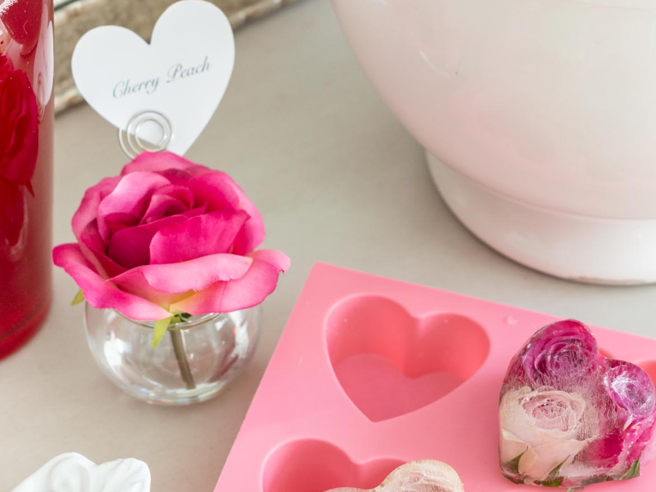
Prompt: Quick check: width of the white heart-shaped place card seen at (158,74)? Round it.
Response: 6 cm

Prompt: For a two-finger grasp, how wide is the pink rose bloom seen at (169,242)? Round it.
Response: 8 cm

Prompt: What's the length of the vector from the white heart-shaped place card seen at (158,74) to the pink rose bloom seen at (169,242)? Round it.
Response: 10 cm

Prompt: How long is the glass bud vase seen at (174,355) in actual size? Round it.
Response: 7 cm

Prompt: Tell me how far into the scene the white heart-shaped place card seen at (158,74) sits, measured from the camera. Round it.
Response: 70 cm

